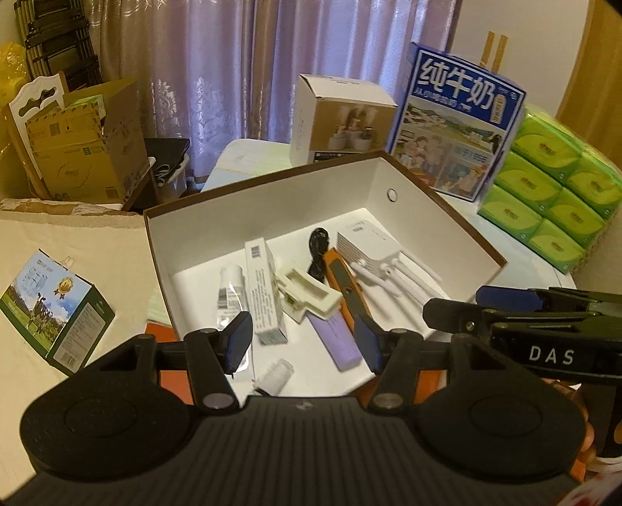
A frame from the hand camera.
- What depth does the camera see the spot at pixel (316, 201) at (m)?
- About 0.411 m
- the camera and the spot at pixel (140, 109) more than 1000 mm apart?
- Yes
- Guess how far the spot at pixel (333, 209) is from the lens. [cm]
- About 44.8 cm
